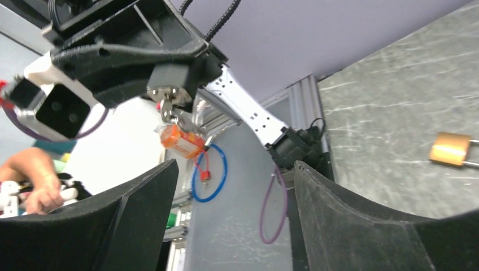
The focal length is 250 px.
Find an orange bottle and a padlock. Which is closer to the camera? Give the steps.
Orange bottle: at (183, 142), depth ≈ 89.5 cm
Padlock: at (449, 149), depth ≈ 41.0 cm
Comparison: 41.0 < 89.5
Closer to the camera: padlock
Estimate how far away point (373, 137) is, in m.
0.529
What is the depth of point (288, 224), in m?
0.564
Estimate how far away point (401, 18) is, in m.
0.589
